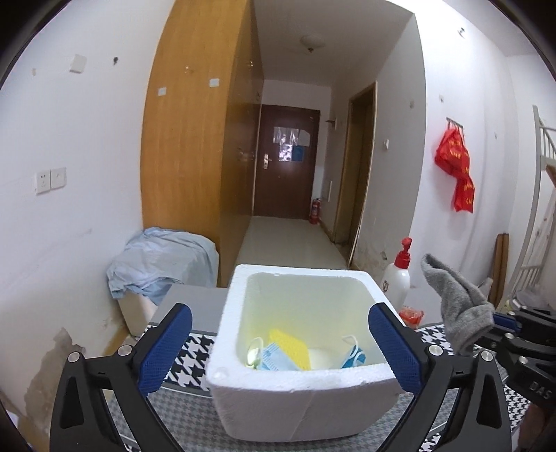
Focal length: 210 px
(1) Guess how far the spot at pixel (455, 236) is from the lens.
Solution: Approximately 51 in.
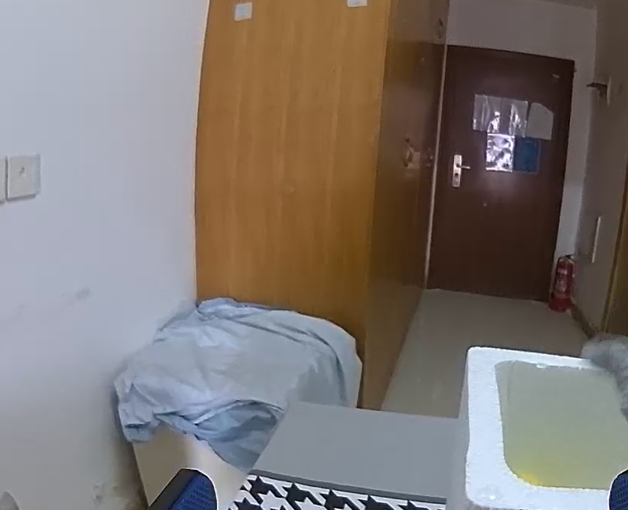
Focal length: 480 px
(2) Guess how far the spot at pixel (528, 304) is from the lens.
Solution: Approximately 139 in.
